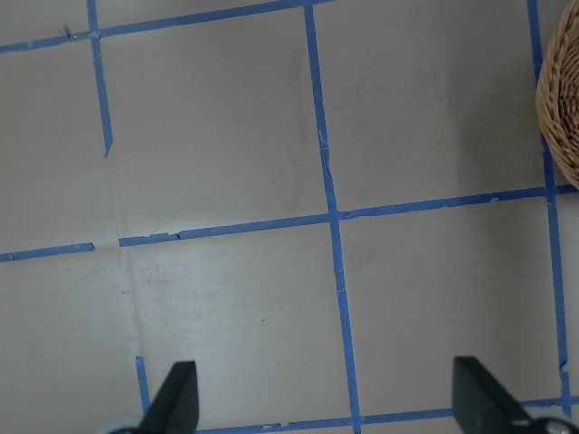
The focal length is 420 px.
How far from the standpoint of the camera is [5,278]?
500 mm

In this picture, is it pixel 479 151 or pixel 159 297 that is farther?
pixel 159 297

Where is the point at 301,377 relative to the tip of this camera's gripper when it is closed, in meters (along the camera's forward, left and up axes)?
(0.327, 0.000, -0.128)

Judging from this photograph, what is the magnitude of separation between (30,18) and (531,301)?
0.65 m

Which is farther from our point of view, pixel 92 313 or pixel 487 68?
pixel 92 313

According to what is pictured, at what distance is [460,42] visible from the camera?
451mm

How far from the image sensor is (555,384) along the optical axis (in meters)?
0.47

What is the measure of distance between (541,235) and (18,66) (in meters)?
0.62

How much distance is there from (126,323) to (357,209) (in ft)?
0.99

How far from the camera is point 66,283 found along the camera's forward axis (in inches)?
19.52

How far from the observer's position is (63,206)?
49.0cm

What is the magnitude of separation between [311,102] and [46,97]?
30.4 centimetres

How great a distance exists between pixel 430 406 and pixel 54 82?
567mm

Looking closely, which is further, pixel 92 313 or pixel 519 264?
pixel 92 313

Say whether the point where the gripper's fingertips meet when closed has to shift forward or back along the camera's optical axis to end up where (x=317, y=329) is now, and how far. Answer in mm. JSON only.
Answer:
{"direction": "forward", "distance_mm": 321}

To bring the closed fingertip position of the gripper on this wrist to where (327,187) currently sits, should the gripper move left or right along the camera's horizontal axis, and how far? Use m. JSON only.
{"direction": "right", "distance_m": 0.028}

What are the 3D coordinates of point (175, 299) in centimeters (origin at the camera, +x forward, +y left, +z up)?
(48.9, 13.4, -9.6)

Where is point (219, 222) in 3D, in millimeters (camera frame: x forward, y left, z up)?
(480, 82, -7)

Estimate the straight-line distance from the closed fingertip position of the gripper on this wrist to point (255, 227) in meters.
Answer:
0.33

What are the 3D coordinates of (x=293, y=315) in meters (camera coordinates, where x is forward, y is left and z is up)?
(0.482, -0.002, -0.112)

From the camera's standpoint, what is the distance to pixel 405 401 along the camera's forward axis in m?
0.48

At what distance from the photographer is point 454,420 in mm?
479

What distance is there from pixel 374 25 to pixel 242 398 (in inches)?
17.59

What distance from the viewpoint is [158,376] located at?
497 millimetres

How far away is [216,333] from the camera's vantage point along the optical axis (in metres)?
0.49
